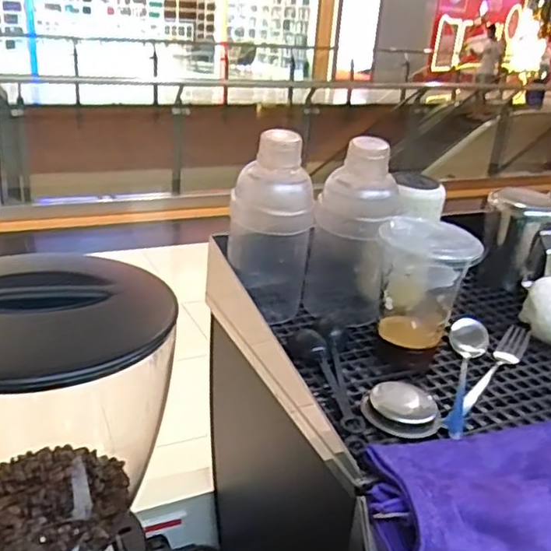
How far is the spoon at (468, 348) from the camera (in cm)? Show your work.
Opposite edges: (462, 317), (459, 437)
Actual size across the line of sight: about 11.6 cm
Apparent size = sqrt((462 - 459)^2 + (437 - 317)^2) = 120 px
Focal length: about 620 px
Depth = focal length * actual size / apparent size = 620 * 11.6 / 120 = 59.9 cm
